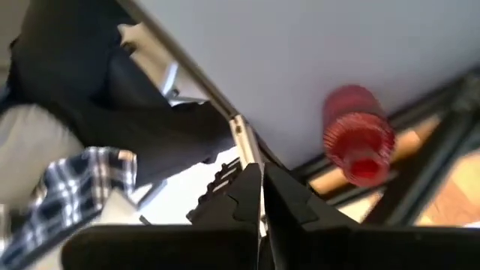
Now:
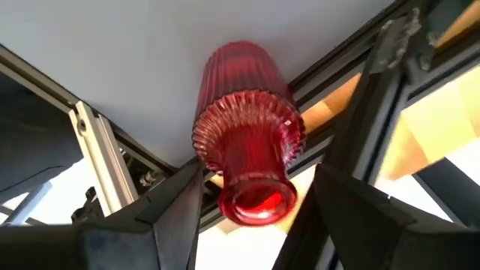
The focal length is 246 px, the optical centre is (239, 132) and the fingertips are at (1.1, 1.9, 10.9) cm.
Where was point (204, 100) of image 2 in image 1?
[330, 117]
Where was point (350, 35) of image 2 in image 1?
[440, 85]
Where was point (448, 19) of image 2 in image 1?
out of view
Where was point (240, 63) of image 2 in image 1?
[354, 97]
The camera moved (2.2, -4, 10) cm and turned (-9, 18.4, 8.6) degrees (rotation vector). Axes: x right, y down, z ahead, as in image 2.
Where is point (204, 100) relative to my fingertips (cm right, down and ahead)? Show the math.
Match in image 1: (330, 117)
Lens distortion: small
Without the rotation = (330, 117) rotated by (9, -18.4, -8.6) degrees = (243, 72)
Parallax in x = 243 - 204 = 39 px
Pixels from centre = 243 - 239 = 4 px
Depth = (focal length · move right - pixels from centre · move ahead) / parallax = (246 · 2.2 - 4 · 10) / 39 = (541.2 - 40) / 39 = 501.2 / 39 = 12.9 cm
Right of the camera = (x - centre x) · depth / focal length = (204 - 239) · 12.9 / 246 = -1.8 cm
Down from the camera = (y - centre y) · depth / focal length = (100 - 132) · 12.9 / 246 = -1.7 cm
From the fingertips = (right, down, depth) - fingertips = (-1.8, -1.7, 12.9) - (1.1, 1.9, 10.9) = (-2.9, -3.6, 2.0) cm
Between the fingers? no
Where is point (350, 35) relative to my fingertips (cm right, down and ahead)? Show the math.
Match in image 1: (440, 85)
Lens distortion: small
Without the rotation = (440, 85) rotated by (9, -18.4, -8.6) degrees = (329, 34)
Parallax in x = 329 - 350 = -21 px
Pixels from centre = 329 - 239 = 90 px
Depth = (focal length · move right - pixels from centre · move ahead) / parallax = (246 · 2.2 - 90 · 10) / (-21) = (541.2 - 900) / (-21) = -358.8 / (-21) = 17.1 cm
Right of the camera = (x - centre x) · depth / focal length = (350 - 239) · 17.1 / 246 = 7.7 cm
Down from the camera = (y - centre y) · depth / focal length = (35 - 132) · 17.1 / 246 = -6.7 cm
From the fingertips = (right, down, depth) - fingertips = (7.7, -6.7, 17.1) - (1.1, 1.9, 10.9) = (6.6, -8.6, 6.2) cm
Between the fingers? no
